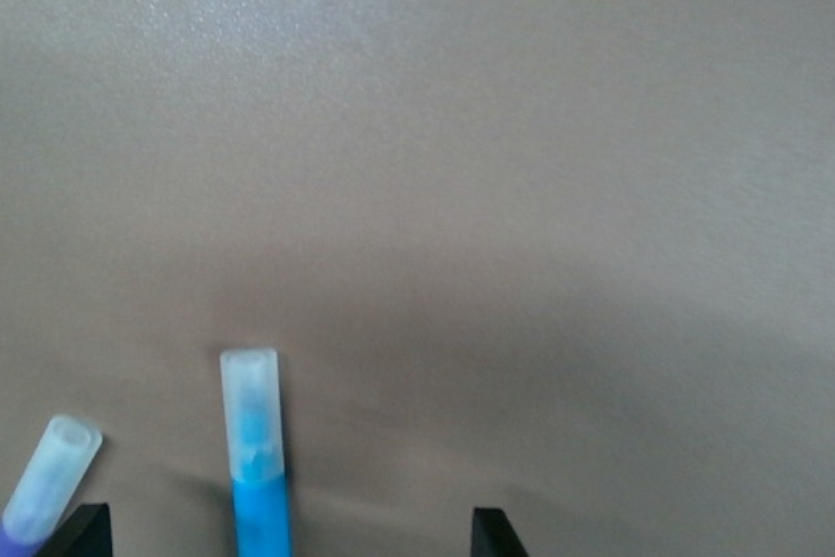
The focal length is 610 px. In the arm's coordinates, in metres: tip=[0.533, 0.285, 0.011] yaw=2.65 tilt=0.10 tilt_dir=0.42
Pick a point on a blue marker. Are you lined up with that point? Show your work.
Blue marker: pixel (256, 464)
Spot straight below the gripper: (306, 488)
Error right in the picture ~ -0.013 m
Error up in the picture ~ 0.011 m
Picture right, in the arm's axes = (cos(yaw), sin(yaw)) = (cos(2.65), sin(2.65)) = (-0.882, 0.472)
Picture up, in the arm's axes = (-sin(yaw), cos(yaw)) = (-0.472, -0.882)
Move = error right * picture right + error up * picture up = -0.013 * (-0.882, 0.472) + 0.011 * (-0.472, -0.882) = (0.006, -0.016) m
Target = tip + move = (0.533, 0.285) + (0.006, -0.016) = (0.539, 0.269) m
Distance to move = sqrt(0.006**2 + (-0.016)**2) = 0.017 m
Lined up (within 0.02 m)? 0.017 < 0.02, so yes
